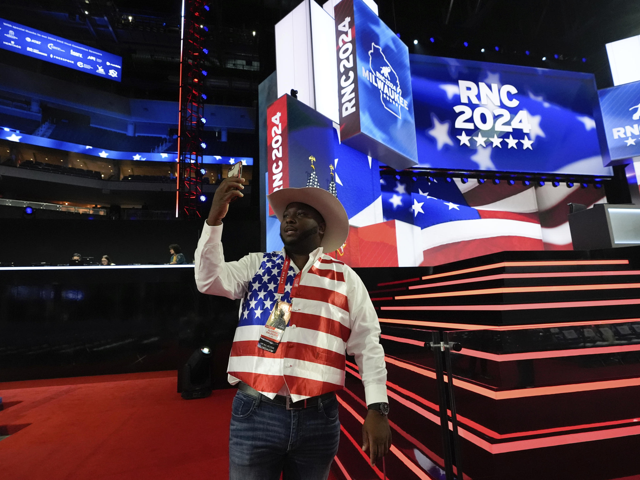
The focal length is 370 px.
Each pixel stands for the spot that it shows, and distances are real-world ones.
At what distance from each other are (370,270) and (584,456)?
16.7ft

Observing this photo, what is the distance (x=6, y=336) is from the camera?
20.8 feet

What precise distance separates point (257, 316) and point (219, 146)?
66.5 ft

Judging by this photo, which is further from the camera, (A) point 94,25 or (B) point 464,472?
(A) point 94,25

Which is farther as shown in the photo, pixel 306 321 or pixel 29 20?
pixel 29 20

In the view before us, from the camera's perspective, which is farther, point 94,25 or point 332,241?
point 94,25

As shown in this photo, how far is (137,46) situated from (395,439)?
18796 millimetres

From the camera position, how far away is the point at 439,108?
1000 cm

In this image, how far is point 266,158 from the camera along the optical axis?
923 centimetres

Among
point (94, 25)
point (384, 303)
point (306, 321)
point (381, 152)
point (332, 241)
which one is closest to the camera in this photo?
point (306, 321)

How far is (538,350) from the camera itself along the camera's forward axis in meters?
1.54

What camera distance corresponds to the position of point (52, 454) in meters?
3.21

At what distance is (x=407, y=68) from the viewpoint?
30.5 feet

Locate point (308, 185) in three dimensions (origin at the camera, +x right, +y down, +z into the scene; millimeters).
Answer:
(-181, -918, 6140)

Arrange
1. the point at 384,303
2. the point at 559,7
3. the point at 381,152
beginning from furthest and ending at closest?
1. the point at 559,7
2. the point at 381,152
3. the point at 384,303

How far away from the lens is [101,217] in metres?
17.9

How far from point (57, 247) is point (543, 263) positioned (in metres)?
14.1

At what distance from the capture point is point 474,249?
9675 mm

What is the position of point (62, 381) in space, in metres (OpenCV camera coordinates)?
(-4.22, 2.32, 6.14)

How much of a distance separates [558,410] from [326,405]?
1.09m

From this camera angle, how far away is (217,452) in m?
3.12

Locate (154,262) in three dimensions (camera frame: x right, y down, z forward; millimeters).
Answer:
(-5714, 763, 12845)

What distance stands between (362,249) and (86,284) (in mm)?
4935
